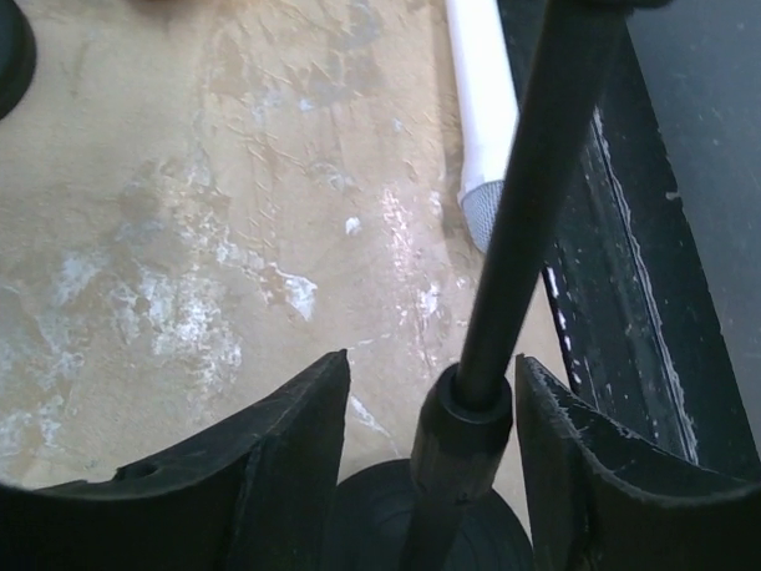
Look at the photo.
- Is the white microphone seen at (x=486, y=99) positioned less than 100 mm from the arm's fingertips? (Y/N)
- N
